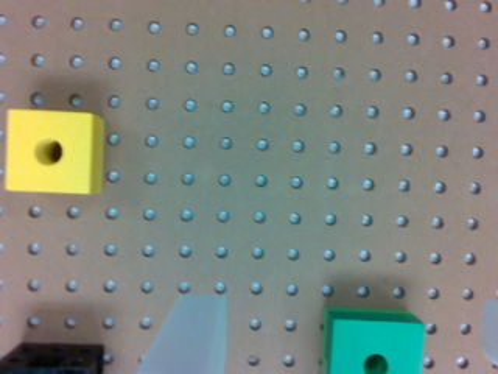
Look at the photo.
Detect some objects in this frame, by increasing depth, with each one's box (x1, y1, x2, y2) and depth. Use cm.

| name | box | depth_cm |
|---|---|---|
| black block | [0, 343, 104, 374] | 30.7 |
| green block | [322, 307, 425, 374] | 30.8 |
| yellow block | [6, 109, 104, 193] | 31.0 |

